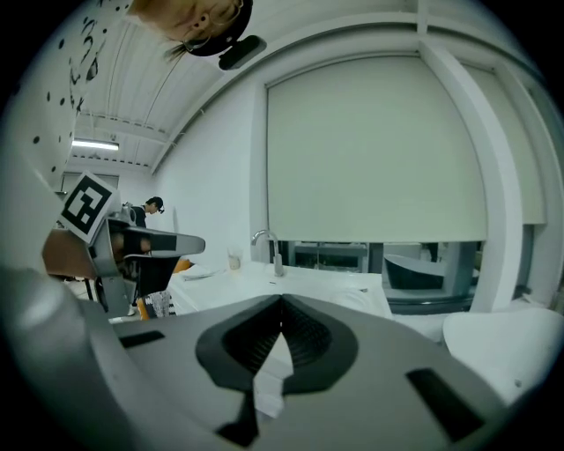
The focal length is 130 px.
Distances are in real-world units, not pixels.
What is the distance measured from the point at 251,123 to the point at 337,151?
0.719 meters

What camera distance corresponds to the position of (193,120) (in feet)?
4.751

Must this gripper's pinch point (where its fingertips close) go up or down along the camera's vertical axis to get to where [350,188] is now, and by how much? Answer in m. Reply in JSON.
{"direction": "up", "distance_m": 0.295}

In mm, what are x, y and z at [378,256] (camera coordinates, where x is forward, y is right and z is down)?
(685, 562, 167)

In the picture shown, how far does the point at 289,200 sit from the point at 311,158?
0.325 metres

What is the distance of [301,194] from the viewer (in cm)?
88.2

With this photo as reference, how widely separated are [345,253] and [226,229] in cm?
112.4

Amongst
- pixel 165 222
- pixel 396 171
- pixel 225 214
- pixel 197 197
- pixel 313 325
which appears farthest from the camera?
pixel 165 222

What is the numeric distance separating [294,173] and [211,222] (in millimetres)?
824

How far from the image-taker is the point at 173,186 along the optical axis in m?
1.706

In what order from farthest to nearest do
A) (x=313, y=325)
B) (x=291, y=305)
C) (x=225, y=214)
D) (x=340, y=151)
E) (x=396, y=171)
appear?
(x=225, y=214) → (x=340, y=151) → (x=396, y=171) → (x=291, y=305) → (x=313, y=325)

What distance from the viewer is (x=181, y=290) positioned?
0.467 metres

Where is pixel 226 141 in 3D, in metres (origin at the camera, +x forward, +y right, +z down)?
(1.028, -0.517, -0.794)

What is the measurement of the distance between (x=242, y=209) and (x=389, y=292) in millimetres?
1343

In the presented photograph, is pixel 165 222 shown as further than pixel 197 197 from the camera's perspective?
Yes

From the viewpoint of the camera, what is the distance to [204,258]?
1.186 metres

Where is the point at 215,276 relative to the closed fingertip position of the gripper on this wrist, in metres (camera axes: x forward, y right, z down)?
(0.594, -0.391, 0.224)

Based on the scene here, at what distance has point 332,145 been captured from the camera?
0.755 m

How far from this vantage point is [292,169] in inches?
35.80

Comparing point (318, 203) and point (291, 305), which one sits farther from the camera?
point (318, 203)

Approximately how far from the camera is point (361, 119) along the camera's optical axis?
64.0 cm

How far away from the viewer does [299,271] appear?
694 millimetres

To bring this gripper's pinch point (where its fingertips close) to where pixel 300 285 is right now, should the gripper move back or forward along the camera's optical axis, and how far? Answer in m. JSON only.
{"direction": "forward", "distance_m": 0.476}

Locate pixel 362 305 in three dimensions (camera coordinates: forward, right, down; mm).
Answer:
(303, 215, 209)

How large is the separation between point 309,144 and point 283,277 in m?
0.886

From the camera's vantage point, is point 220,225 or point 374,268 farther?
point 220,225

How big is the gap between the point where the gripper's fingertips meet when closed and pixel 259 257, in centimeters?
91.0
